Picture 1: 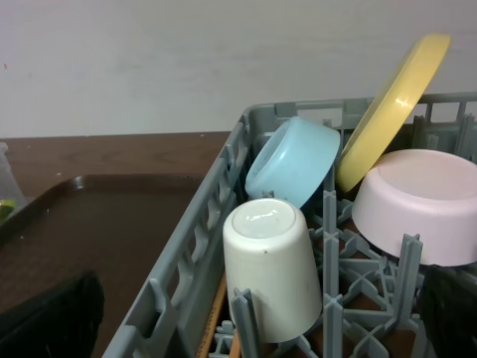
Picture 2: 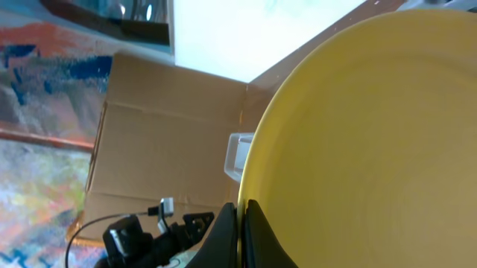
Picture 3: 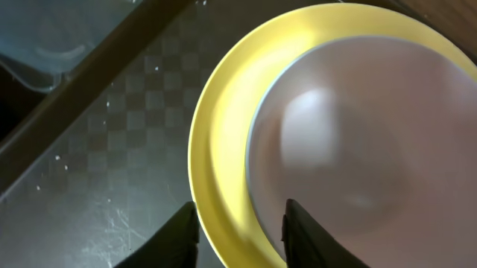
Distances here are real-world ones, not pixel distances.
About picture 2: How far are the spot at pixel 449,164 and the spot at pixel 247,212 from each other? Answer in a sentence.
The distance from the spot at pixel 449,164 to the spot at pixel 247,212 is 132 millimetres.
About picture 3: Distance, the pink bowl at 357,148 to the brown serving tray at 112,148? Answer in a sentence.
In the real scene, the pink bowl at 357,148 and the brown serving tray at 112,148 are separated by 152 millimetres, point to point.
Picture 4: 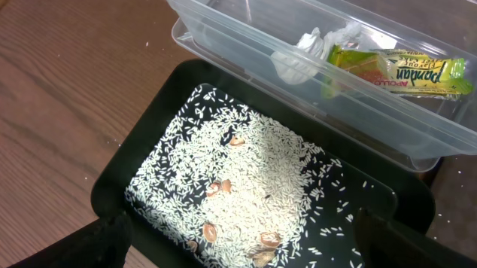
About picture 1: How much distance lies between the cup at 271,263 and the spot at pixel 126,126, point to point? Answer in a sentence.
A straight line from the cup at 271,263 to the spot at pixel 126,126 would be 596 millimetres long.
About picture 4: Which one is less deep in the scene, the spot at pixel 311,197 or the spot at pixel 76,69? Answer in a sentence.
Of the spot at pixel 311,197 and the spot at pixel 76,69, the camera is closer to the spot at pixel 311,197.
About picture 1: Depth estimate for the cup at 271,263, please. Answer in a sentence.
The depth of the cup at 271,263 is 201 millimetres.
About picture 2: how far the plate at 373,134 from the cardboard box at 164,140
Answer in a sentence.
A straight line from the plate at 373,134 to the cardboard box at 164,140 would be 1033 millimetres long.
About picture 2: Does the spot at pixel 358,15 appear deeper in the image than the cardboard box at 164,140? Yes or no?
No.
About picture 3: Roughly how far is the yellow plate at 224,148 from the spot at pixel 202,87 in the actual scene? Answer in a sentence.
The spot at pixel 202,87 lies at a distance from the yellow plate at 224,148 of about 45 millimetres.
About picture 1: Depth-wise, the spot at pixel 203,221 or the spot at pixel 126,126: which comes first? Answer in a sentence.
Of the spot at pixel 203,221 and the spot at pixel 126,126, the camera is closer to the spot at pixel 203,221.
